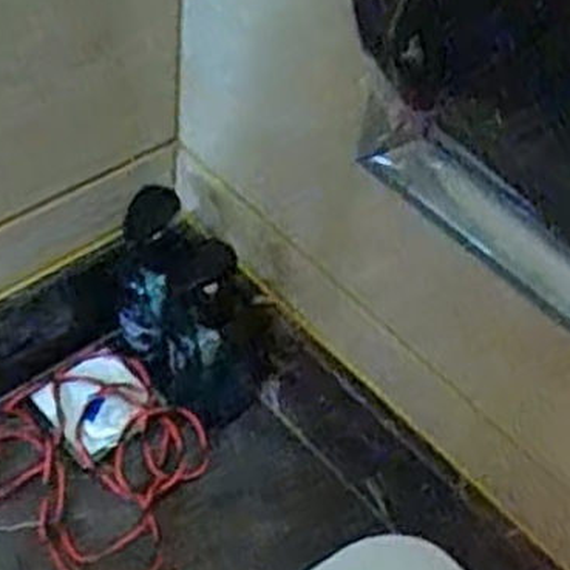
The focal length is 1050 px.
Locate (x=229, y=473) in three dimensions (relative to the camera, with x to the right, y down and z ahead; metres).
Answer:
(-0.043, 0.147, 0.812)

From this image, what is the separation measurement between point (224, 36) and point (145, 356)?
0.264 metres

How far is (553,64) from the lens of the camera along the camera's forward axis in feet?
1.847

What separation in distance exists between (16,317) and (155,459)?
0.157 metres

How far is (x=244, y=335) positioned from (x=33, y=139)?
21.5 cm

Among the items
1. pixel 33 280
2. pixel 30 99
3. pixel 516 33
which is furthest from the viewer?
pixel 33 280

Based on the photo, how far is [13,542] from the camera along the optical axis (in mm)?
772

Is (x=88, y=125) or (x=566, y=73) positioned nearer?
(x=566, y=73)

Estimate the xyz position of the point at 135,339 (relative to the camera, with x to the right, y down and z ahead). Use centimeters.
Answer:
(-12.3, 4.4, 85.9)

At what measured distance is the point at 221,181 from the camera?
0.859 meters

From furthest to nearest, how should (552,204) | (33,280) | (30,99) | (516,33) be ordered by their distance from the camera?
1. (33,280)
2. (30,99)
3. (552,204)
4. (516,33)

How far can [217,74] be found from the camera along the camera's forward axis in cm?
79.4

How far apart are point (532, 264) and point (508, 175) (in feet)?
0.205

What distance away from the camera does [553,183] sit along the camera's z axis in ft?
1.983

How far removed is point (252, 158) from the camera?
0.854 meters

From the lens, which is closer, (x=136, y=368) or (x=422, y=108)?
(x=422, y=108)

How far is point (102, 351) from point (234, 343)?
129 millimetres

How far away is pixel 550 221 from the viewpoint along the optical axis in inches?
24.28

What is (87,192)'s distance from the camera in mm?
798

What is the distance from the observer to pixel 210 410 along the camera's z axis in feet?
2.747

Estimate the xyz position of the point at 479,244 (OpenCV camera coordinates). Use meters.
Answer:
(0.114, -0.023, 0.628)

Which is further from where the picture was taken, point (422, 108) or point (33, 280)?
point (33, 280)

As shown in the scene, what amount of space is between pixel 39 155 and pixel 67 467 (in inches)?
9.43
